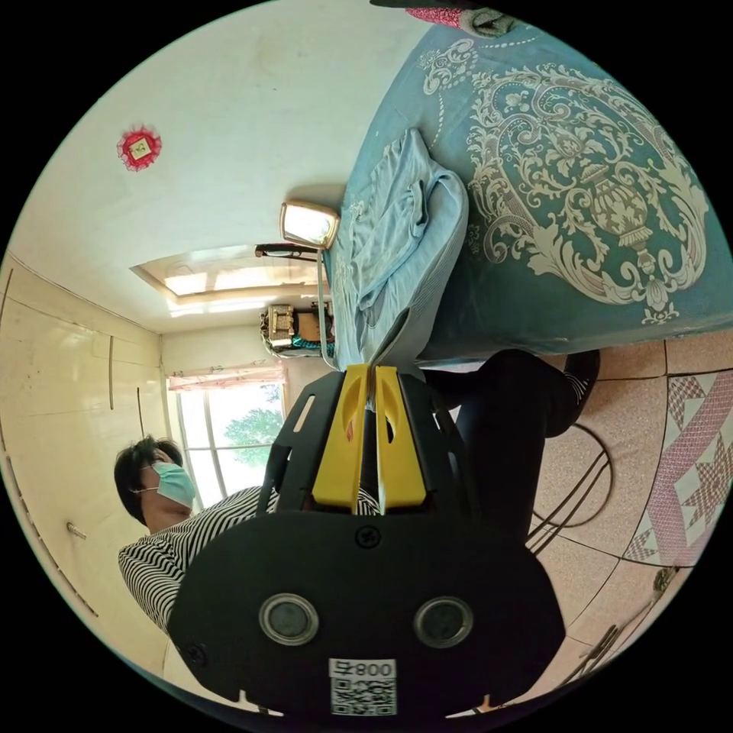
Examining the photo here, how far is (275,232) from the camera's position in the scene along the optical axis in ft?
5.161

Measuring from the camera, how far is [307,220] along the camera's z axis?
4.493ft

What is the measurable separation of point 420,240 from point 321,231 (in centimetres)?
137.3

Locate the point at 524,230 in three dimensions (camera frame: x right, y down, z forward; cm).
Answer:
(25.3, -23.1, 24.5)

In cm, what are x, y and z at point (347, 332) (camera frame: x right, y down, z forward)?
(-14.1, -26.0, 137.5)

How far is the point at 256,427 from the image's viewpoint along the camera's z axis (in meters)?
4.120

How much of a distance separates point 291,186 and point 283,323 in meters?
2.374

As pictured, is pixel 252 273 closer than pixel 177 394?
Yes

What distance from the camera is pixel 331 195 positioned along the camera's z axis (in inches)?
48.82

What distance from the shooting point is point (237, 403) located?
400.2 centimetres

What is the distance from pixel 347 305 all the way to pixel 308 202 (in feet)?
2.852

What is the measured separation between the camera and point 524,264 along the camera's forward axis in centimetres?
26.2

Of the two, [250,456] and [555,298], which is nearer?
[555,298]

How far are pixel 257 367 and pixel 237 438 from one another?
1.650 meters

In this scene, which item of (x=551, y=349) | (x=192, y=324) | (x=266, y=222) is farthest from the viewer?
(x=192, y=324)

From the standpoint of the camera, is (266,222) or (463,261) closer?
(463,261)

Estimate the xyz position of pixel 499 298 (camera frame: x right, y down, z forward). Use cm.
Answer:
(23.4, -13.2, 32.9)

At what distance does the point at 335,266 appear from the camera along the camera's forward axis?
63.26 inches

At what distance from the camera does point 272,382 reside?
404.9 cm

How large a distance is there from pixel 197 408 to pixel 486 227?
5.386 meters

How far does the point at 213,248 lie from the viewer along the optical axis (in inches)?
61.27

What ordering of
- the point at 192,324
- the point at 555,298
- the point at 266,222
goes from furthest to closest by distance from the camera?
the point at 192,324, the point at 266,222, the point at 555,298

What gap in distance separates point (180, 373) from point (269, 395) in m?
2.061
